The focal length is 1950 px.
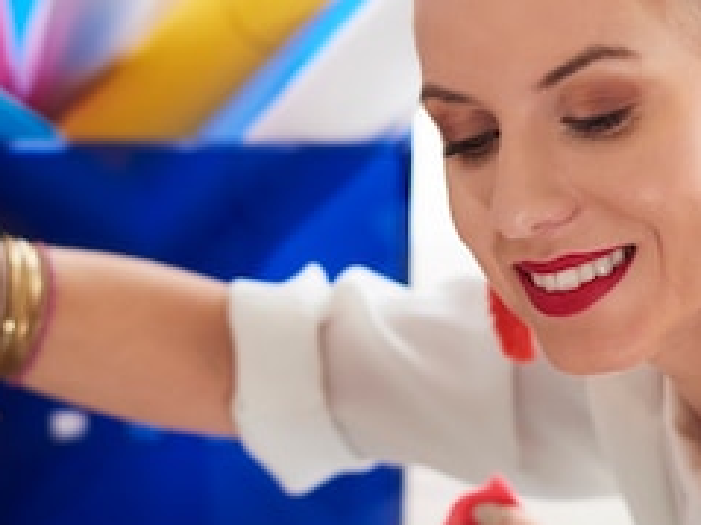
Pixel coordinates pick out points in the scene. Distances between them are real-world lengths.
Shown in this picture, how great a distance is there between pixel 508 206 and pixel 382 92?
0.36 meters

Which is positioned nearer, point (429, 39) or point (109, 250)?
point (429, 39)

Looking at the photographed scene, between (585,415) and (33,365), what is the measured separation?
1.00ft

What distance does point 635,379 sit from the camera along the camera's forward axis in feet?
3.30

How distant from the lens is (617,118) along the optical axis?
804mm

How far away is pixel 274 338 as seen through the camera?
106 cm

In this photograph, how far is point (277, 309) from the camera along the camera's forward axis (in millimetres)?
1066

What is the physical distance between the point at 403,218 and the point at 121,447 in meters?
0.24

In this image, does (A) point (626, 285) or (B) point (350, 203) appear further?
(B) point (350, 203)

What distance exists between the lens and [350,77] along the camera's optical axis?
116 centimetres

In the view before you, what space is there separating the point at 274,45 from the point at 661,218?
1.48ft

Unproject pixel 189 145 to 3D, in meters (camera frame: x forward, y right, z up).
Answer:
(1.18, -0.10, 0.07)

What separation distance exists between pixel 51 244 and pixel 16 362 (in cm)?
16

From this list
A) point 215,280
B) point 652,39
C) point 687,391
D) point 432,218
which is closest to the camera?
point 652,39

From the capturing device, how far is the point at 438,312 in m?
1.06

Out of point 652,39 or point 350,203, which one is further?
point 350,203

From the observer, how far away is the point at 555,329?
85 centimetres

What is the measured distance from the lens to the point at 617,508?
133 cm

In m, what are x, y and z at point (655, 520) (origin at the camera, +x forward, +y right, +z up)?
(1.03, 0.16, -0.14)

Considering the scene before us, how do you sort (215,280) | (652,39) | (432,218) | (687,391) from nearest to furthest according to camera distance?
1. (652,39)
2. (687,391)
3. (215,280)
4. (432,218)

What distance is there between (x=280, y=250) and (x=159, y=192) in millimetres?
84

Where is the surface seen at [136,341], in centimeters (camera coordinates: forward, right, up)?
(107, -12, -4)

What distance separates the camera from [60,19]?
1215mm
